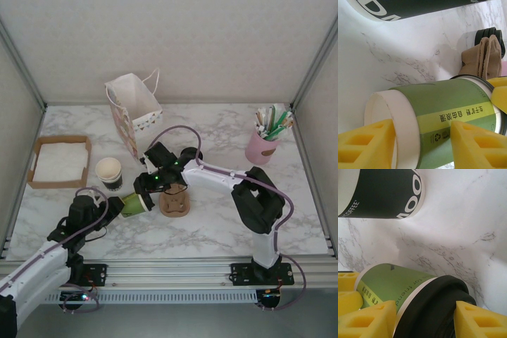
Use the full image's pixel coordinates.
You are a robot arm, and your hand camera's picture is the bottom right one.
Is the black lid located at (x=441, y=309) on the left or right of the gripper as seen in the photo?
right
